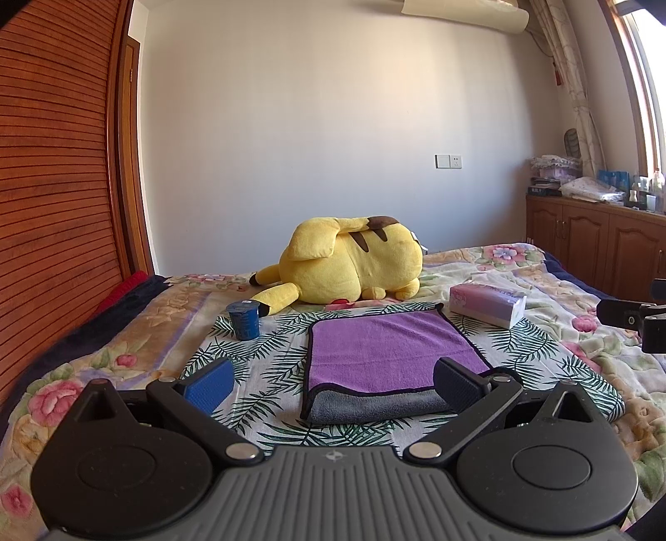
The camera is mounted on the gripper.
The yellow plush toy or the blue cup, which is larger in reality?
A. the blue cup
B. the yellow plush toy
B

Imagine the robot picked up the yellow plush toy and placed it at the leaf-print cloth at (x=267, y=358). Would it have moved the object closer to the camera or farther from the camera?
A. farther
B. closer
B

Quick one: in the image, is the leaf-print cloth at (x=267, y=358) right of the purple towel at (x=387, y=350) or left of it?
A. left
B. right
A

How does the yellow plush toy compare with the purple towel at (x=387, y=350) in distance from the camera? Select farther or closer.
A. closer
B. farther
B

